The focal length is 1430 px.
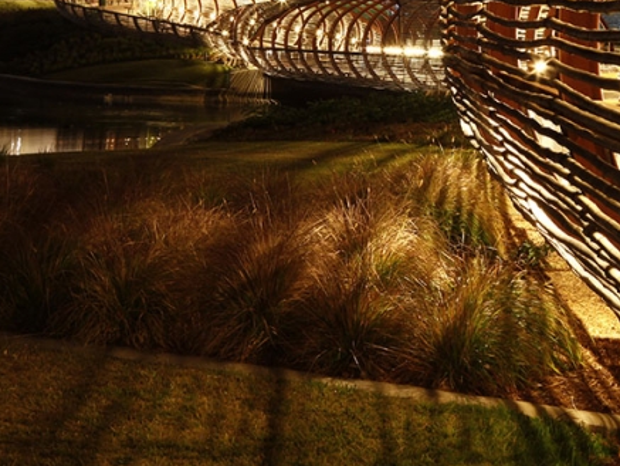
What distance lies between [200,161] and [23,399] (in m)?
9.05

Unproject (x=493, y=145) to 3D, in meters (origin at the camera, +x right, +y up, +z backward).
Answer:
(1.13, 0.54, -8.79)

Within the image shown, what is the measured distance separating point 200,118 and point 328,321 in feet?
88.3

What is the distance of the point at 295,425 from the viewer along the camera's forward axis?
22.3ft

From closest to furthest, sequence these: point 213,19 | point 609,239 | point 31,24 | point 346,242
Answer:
point 609,239 < point 346,242 < point 213,19 < point 31,24

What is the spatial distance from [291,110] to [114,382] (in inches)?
747

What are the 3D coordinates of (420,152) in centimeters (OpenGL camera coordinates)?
(129, 93, -1657)

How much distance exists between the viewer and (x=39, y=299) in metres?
8.33

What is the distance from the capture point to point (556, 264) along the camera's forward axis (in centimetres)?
1107

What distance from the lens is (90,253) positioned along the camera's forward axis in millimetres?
8666

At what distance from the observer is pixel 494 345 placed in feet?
25.5

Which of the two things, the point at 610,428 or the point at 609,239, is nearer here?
the point at 609,239

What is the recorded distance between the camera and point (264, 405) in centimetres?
705

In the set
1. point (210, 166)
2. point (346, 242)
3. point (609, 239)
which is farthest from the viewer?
point (210, 166)

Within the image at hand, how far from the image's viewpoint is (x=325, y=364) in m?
7.72

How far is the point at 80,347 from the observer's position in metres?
7.90

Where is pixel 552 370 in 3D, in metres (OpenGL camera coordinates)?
(1.36, -0.77, -7.91)

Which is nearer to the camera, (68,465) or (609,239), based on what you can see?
(609,239)

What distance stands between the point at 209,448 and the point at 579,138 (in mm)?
2312

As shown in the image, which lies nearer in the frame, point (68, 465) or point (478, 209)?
point (68, 465)

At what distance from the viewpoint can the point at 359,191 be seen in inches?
468

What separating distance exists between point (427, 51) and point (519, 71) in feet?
76.7

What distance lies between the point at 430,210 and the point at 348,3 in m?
21.9
